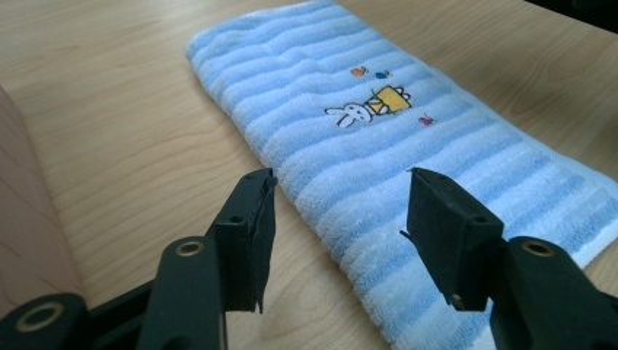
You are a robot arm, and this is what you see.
The distance between the camera and the spot at (x=455, y=64) comes out to 10 inches.
The depth gap between the spot at (x=242, y=226) and the farther spot at (x=212, y=99) is 6 inches.
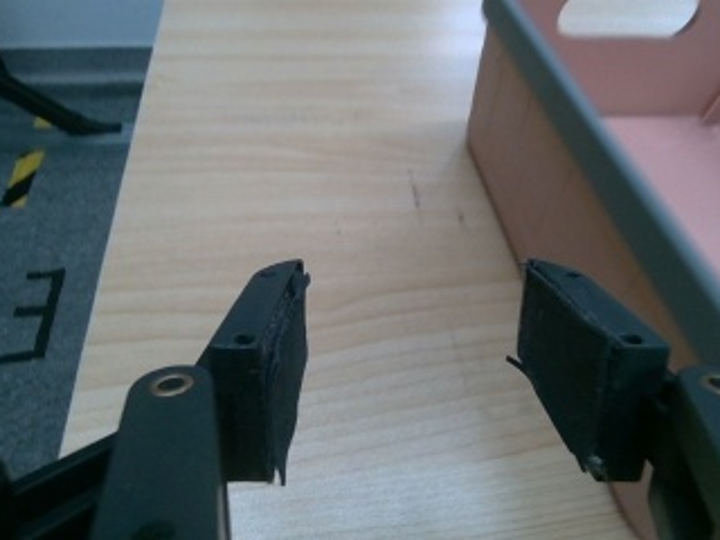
The distance between the camera and the spot at (x=228, y=64) comes out to 13 inches.
The depth gap between the spot at (x=320, y=138) and the farther spot at (x=221, y=48) is 2 inches.
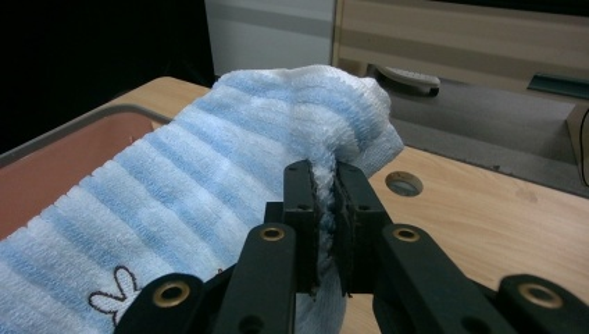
The distance between the camera and the spot at (x=524, y=157) comes out to 54 inches.
The depth gap between the spot at (x=15, y=316) and the farther spot at (x=366, y=42) is 49 inches.
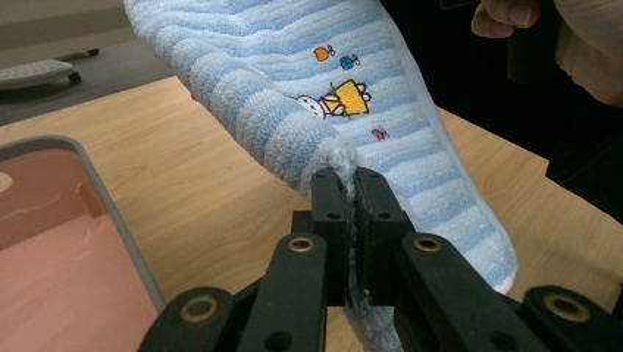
The distance between the camera and the spot at (x=2, y=121) comes out to 54 inches.
The depth gap between the spot at (x=81, y=264) and the farther spot at (x=15, y=74) is 47 inches.
